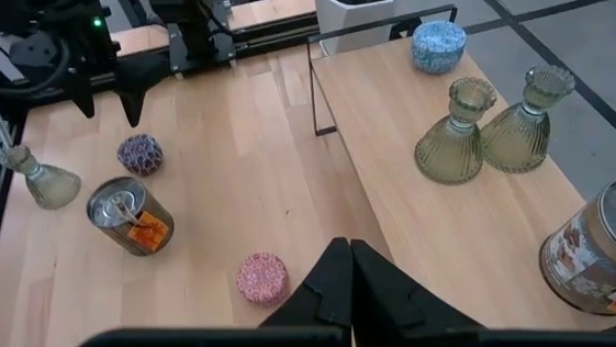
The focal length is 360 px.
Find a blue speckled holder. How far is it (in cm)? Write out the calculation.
Position in the image: (440, 35)
Edge pixels: (412, 47), (463, 47)
Apparent span = 463 - 412 = 51 px
True span ~ 5.8 cm
Distance = focal length * true span / apparent span = 360 * 5.8 / 51 = 40.9 cm
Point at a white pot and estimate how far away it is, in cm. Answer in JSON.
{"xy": [339, 15], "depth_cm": 54.9}
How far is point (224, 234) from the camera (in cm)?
50.8
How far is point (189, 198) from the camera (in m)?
0.544
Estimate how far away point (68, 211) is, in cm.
54.8
